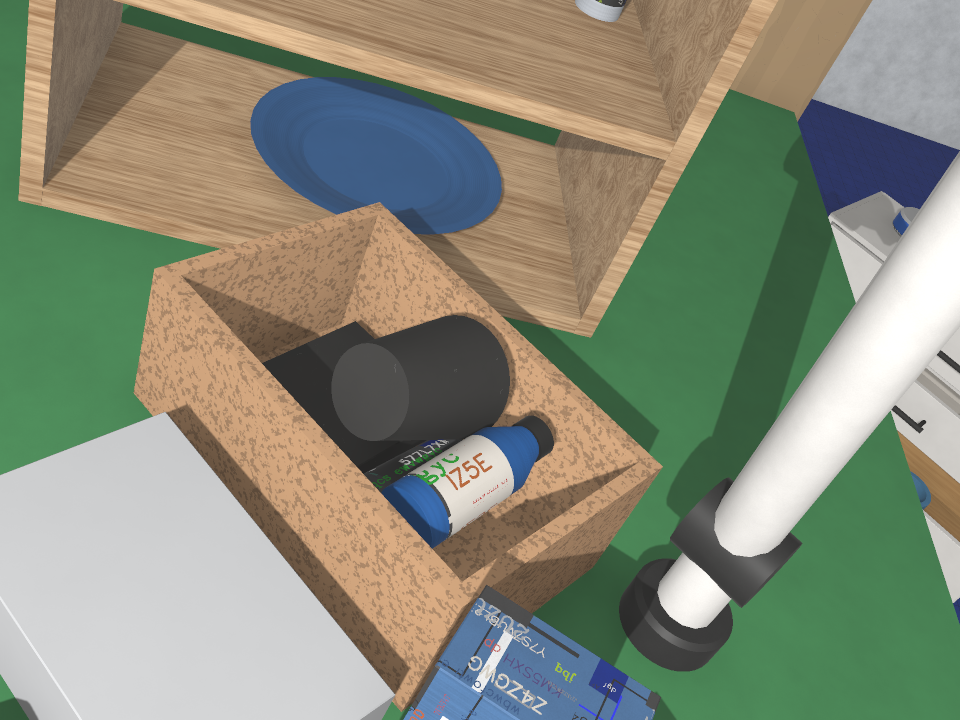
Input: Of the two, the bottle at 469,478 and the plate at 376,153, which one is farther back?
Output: plate
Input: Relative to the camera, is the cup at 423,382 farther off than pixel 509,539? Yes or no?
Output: no
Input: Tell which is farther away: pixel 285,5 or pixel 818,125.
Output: pixel 818,125
